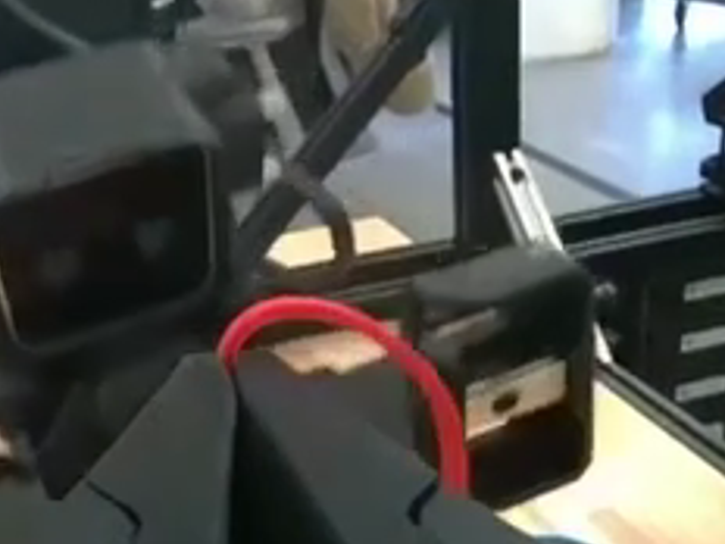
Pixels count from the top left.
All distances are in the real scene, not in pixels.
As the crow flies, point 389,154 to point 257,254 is 2306 millimetres.
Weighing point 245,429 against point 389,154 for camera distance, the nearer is point 245,429.
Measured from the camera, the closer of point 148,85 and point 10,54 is point 148,85.
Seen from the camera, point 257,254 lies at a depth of 683 millimetres.
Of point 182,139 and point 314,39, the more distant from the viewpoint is point 314,39.
